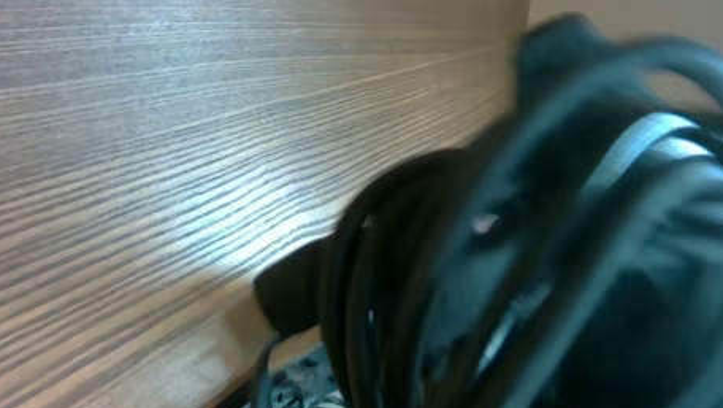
1. How far from the camera would you say pixel (652,238) is?
[A] 0.085 metres
[B] 0.041 metres
A
2. How far from the camera would you say pixel (83,38) is?
[A] 0.667 metres
[B] 0.426 metres
[C] 0.272 metres
C
3. How far from the camera would you say pixel (194,76) is?
[A] 0.200 metres
[B] 0.547 metres
[C] 0.330 metres
C
4. How far from the camera would you say pixel (126,399) is?
[A] 0.236 metres
[B] 0.161 metres
[C] 0.109 metres
[D] 0.347 metres
D
5. How far from the camera would you say pixel (24,305) is?
[A] 0.472 metres
[B] 0.280 metres
[C] 1.346 metres
[D] 0.797 metres
B
